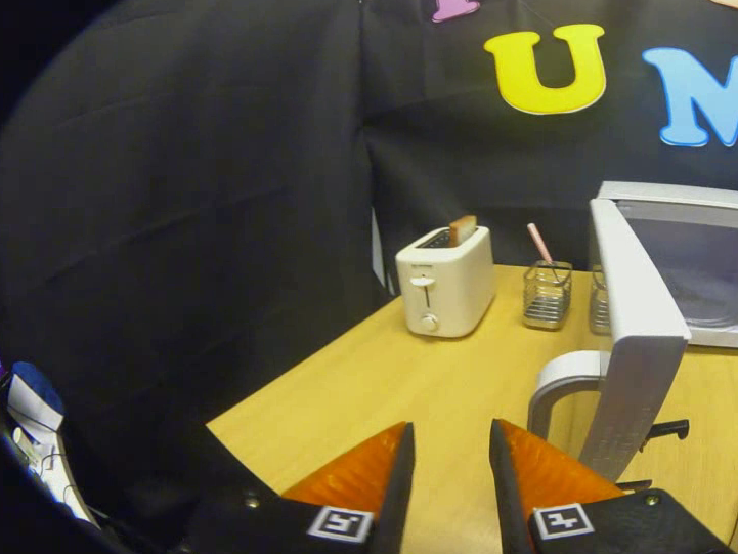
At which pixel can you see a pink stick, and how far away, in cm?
[540,244], 56.9 cm

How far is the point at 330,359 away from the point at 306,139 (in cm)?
66.3

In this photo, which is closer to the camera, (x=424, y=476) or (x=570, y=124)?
(x=424, y=476)

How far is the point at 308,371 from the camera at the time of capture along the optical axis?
538mm

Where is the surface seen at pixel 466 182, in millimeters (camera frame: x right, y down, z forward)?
(252, -298, 853)

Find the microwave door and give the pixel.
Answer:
[635, 343]

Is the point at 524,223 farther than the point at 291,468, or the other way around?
the point at 524,223

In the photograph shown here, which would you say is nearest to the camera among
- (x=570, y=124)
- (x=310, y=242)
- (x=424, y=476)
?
(x=424, y=476)

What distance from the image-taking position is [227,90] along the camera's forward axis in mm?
642

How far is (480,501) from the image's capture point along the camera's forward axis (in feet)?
0.768

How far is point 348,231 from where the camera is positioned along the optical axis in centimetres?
100.2

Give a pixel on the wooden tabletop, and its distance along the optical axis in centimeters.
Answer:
(445, 384), 43.1 centimeters

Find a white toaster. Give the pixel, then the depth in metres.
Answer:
(445, 282), 0.500 metres

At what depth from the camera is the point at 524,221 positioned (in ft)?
2.563

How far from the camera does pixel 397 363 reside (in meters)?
0.512

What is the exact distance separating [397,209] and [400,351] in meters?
0.621

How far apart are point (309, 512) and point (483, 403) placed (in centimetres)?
36.1

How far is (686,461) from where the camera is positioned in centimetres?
16.4

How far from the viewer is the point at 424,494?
10.32 inches

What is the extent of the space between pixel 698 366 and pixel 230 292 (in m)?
0.919

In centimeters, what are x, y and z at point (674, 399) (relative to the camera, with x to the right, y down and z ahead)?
(35.1, 17.0, 24.7)
